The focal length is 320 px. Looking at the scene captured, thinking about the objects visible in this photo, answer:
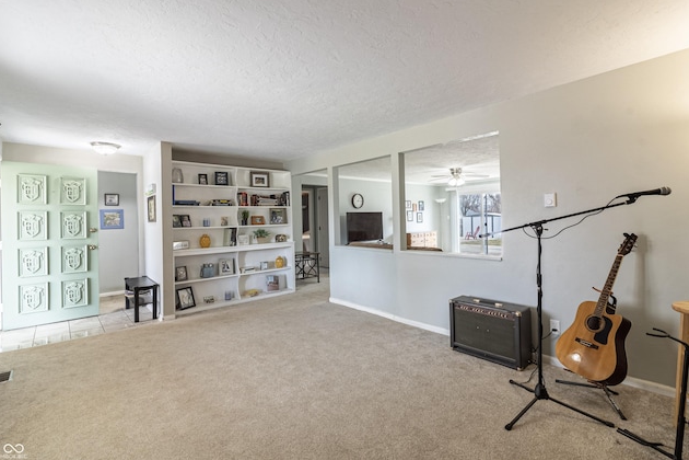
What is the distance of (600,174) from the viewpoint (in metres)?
2.48

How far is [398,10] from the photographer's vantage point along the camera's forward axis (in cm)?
167

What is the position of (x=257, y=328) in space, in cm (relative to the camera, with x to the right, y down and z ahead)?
(-103, 116, 383)

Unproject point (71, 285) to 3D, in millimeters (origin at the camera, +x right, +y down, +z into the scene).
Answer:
(-3681, 745, 4346)

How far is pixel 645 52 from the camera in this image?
215cm

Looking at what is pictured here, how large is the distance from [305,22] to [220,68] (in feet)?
2.69

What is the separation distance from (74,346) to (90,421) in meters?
1.76

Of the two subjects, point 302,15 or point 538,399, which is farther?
point 538,399

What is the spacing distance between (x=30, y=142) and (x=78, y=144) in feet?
1.87

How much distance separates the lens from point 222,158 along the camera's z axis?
530 cm

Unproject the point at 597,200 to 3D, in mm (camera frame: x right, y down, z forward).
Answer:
(1945, -222, 2489)

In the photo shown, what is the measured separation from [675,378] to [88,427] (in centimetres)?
385

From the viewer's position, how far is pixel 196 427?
1972mm

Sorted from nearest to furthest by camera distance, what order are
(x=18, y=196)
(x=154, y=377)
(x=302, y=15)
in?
(x=302, y=15) → (x=154, y=377) → (x=18, y=196)

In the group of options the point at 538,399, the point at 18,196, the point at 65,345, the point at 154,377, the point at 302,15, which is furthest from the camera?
the point at 18,196

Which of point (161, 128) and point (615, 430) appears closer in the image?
point (615, 430)

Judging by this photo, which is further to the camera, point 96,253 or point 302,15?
point 96,253

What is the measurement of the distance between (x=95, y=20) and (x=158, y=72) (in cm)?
60

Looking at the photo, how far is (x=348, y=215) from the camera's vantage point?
7.25 meters

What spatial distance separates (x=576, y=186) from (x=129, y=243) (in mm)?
6646

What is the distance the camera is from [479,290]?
10.5ft

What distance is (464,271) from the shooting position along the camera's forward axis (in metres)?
3.34

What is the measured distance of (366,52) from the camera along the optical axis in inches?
81.8
